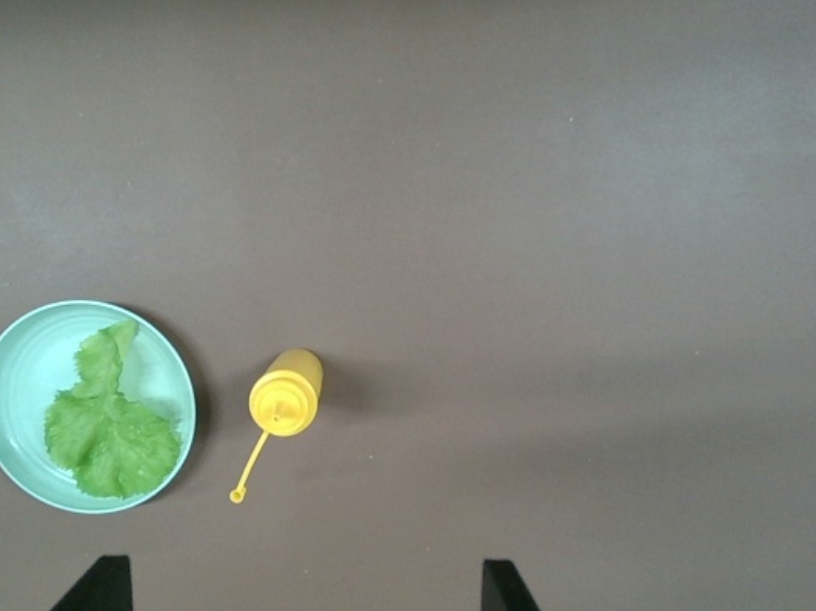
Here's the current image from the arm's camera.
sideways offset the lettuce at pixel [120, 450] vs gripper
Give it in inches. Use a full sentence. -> The off-center distance of the lettuce at pixel [120, 450] from the gripper centerline is 7.9 inches left.
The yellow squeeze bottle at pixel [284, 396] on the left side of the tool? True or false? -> true
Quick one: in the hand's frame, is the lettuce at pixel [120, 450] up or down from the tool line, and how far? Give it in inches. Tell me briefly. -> It's 2.9 inches down in the gripper's frame.
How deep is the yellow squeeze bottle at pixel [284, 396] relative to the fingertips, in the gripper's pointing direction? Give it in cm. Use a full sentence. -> Along the gripper's pointing direction, the yellow squeeze bottle at pixel [284, 396] lies ahead of the fingertips by 24.9 centimeters.
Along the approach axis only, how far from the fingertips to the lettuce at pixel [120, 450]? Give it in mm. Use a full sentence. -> For the fingertips to be even with the lettuce at pixel [120, 450], the arm must advance 386 millimeters.
